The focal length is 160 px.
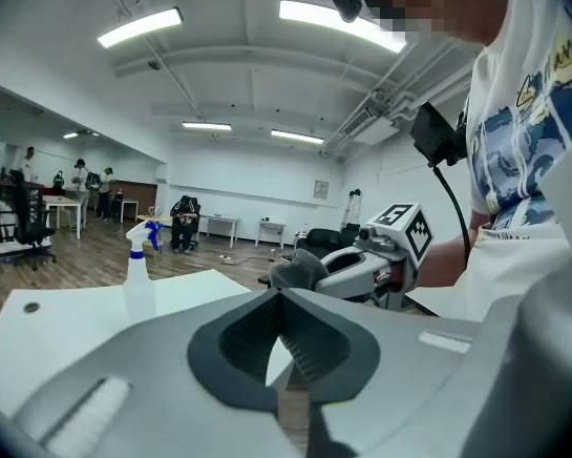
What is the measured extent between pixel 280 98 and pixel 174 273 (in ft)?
12.14

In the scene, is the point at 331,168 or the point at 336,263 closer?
the point at 336,263

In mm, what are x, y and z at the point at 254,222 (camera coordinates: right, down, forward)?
(-932, -197, 4614)

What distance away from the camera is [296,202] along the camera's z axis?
4685 millimetres

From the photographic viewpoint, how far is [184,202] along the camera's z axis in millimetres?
2860

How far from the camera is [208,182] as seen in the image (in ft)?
13.91

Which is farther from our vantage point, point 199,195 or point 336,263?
point 199,195

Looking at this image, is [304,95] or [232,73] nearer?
[232,73]

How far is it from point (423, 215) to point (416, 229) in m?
0.03

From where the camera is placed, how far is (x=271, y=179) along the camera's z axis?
4462 millimetres

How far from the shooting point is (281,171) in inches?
175.83

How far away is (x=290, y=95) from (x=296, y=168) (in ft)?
7.25

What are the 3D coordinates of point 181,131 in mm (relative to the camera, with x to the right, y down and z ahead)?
(-3121, -2841, 3620)

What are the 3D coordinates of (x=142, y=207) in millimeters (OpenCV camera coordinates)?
(-4817, -617, 4127)

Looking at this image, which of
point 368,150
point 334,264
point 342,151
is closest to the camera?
point 334,264

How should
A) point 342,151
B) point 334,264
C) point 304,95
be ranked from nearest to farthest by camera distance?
point 334,264 < point 304,95 < point 342,151

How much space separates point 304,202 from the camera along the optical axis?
4691 millimetres

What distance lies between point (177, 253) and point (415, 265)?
347.1 cm

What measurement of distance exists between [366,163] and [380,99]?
1726mm

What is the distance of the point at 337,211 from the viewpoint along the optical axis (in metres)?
4.85

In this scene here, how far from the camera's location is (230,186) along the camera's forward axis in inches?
170.94

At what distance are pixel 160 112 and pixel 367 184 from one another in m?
5.55

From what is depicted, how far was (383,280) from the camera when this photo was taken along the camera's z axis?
174 millimetres
